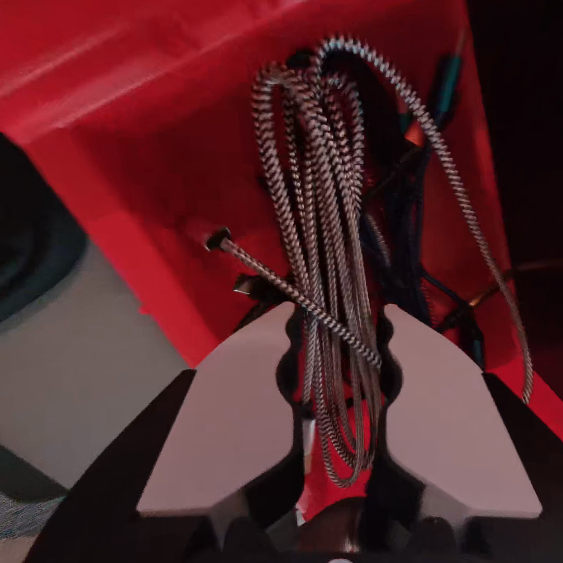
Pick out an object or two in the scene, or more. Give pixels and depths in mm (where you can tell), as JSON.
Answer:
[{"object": "bundled black-and-white braided USB-C cable", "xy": [328, 188]}, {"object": "black divider", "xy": [554, 179], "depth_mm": 114}, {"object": "red bin", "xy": [140, 38], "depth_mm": 100}]

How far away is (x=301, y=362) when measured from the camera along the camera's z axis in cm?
15.4

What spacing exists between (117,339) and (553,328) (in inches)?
8.48

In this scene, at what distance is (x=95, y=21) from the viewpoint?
0.288 feet

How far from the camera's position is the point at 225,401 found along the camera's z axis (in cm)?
8.4

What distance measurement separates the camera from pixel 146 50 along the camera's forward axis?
106mm

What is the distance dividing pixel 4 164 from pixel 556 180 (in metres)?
0.198

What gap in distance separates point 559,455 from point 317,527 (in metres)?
0.137

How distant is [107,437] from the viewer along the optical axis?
0.231 meters

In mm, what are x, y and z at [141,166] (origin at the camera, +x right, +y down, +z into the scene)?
(-49, -40, 154)

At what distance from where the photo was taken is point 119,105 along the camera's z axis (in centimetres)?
12.9

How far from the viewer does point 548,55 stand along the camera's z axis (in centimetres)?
10.1

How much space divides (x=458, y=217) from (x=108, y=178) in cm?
14.4

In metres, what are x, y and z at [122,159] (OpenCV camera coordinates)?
(-0.052, -0.039, 0.143)

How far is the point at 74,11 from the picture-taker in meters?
0.083
